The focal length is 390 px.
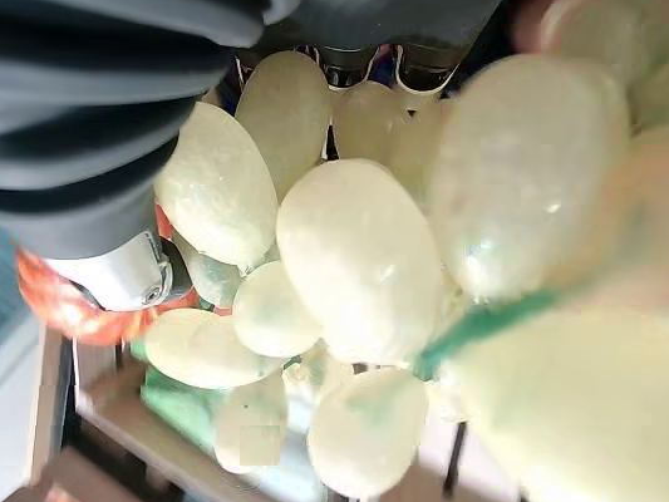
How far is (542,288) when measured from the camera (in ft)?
0.362

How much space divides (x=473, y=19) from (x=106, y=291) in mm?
98

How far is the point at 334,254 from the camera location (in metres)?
0.080

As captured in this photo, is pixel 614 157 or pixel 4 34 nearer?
pixel 4 34

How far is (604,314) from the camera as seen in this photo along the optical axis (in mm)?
105

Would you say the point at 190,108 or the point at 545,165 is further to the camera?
the point at 545,165

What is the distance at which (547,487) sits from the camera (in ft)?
0.287

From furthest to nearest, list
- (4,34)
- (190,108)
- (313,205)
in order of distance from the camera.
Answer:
(313,205)
(190,108)
(4,34)

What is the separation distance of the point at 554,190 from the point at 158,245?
3.44 inches

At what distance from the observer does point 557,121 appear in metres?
0.092

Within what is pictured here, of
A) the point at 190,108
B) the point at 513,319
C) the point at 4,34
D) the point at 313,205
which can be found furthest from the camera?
the point at 513,319

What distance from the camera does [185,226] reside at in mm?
83

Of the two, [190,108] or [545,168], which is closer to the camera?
[190,108]

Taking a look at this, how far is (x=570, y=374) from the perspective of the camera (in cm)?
10.0

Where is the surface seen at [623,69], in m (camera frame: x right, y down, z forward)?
(0.063, -0.040, 0.094)

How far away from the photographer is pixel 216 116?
0.083 m

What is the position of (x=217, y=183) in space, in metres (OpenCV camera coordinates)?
(-0.024, -0.014, 0.081)

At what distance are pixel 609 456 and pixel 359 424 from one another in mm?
56

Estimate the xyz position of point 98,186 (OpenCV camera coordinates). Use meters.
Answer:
(-0.035, -0.009, 0.056)

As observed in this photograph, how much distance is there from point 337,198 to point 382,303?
0.91 inches

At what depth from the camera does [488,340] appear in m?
0.110

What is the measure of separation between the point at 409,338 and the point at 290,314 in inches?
1.07

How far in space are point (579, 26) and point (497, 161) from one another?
3.6cm
